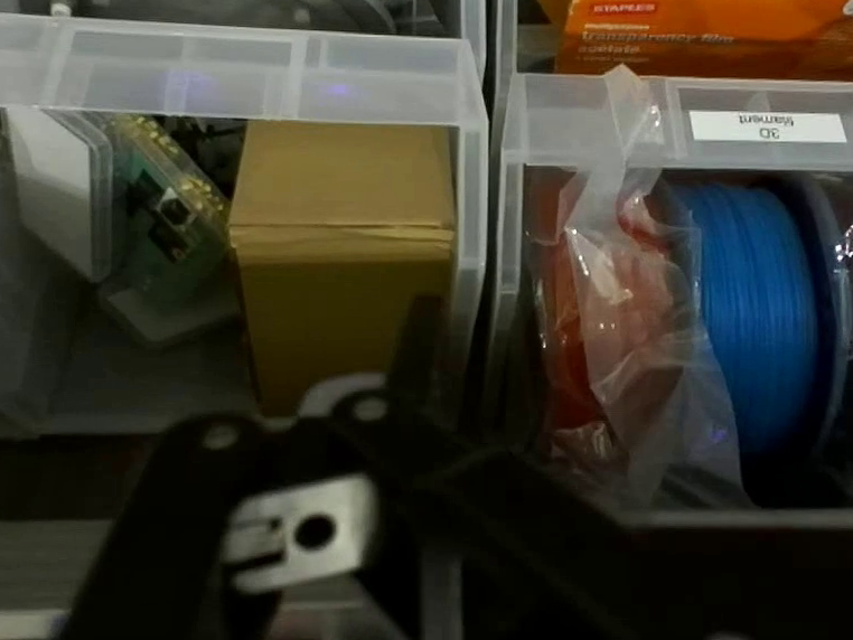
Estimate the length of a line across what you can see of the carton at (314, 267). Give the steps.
Real size ≈ 9.6 cm
Endpoints: (237, 267), (452, 267)
Apparent size = 452 - 237 = 215 px
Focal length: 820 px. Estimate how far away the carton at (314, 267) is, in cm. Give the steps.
Depth = focal length × real size / apparent size = 820 × 9.6 / 215 = 36.6 cm
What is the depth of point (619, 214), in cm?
37.4
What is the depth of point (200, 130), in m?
0.450
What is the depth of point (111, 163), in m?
0.399
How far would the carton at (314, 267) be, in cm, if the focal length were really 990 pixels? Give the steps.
Depth = focal length × real size / apparent size = 990 × 9.6 / 215 = 44.2 cm
